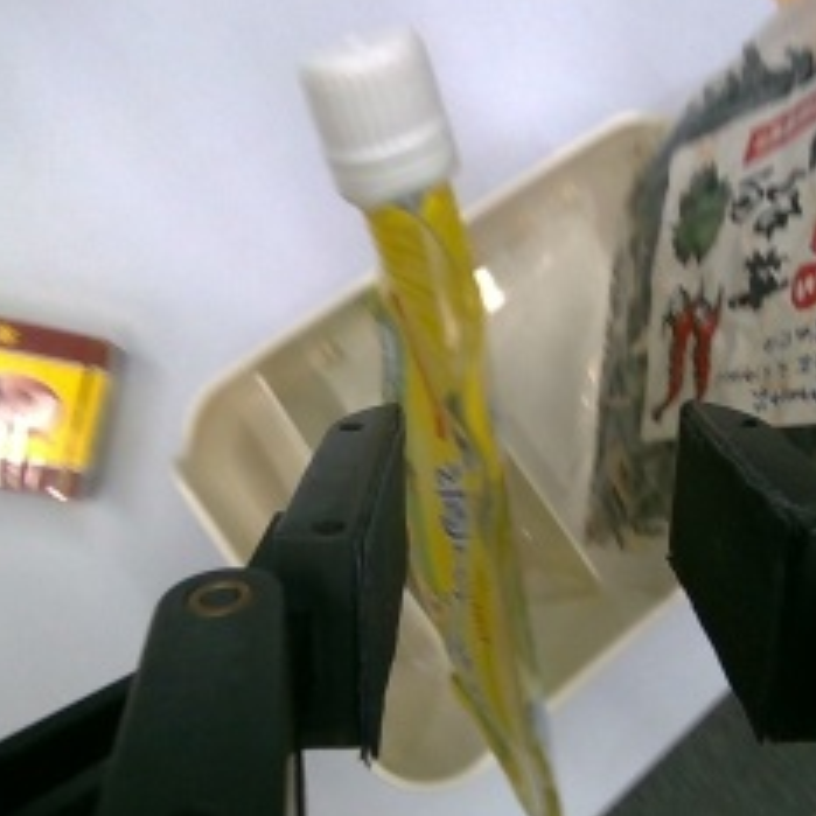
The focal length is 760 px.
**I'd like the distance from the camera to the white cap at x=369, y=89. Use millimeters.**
112 millimeters

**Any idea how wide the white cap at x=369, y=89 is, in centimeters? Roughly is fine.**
2 centimeters

